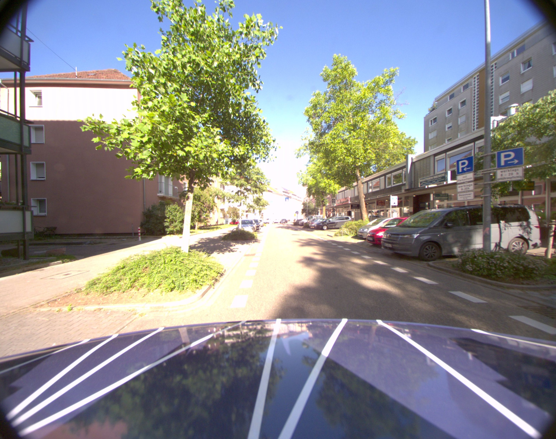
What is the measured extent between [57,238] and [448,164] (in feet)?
103

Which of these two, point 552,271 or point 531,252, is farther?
point 531,252

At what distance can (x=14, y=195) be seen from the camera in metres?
6.41

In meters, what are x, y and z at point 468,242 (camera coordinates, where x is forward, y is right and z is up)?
(6.67, 6.45, -0.70)

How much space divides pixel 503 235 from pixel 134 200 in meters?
21.0

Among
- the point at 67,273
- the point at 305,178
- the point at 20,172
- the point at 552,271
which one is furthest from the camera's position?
the point at 305,178

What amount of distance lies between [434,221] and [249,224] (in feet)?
48.6

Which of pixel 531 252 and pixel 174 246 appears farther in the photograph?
pixel 174 246

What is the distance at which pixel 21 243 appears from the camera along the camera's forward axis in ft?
20.6

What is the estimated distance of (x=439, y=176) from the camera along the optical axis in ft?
46.8

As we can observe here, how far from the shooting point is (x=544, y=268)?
15.6 ft

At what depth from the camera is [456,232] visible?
676 centimetres

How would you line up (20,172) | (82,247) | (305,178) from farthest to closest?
(305,178)
(82,247)
(20,172)

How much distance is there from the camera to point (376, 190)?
87.5 feet

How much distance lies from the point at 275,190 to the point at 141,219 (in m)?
66.1

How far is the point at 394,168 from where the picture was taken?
73.8 ft

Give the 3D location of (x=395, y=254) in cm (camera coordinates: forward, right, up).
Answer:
(734, 436, -124)

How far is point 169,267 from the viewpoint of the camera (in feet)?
15.1

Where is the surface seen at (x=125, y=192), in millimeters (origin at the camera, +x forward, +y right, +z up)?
(15310, -12064, 2280)

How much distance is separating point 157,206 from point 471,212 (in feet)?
61.4

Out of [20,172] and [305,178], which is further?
[305,178]

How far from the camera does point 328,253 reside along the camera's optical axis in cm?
918

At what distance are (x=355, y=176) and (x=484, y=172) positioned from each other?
10394 mm
